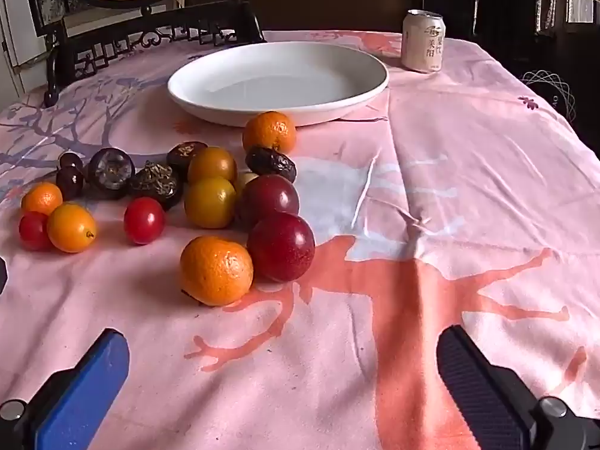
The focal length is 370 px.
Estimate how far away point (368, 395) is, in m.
0.16
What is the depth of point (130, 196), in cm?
28.5
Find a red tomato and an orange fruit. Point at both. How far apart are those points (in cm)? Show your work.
Red tomato: pixel (145, 214), depth ≈ 23.3 cm
Orange fruit: pixel (215, 268), depth ≈ 18.3 cm
Gap in the image plane ≈ 6.5 cm
Depth gap = 23.3 - 18.3 = 5.0 cm
Total distance = √(gap in the image plane² + depth gap²) = √(6.5² + 5.0²) = 8.2 cm
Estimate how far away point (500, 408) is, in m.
0.07
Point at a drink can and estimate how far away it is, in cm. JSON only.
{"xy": [425, 30], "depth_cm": 44.2}
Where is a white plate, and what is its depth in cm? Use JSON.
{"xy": [312, 81], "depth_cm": 43.7}
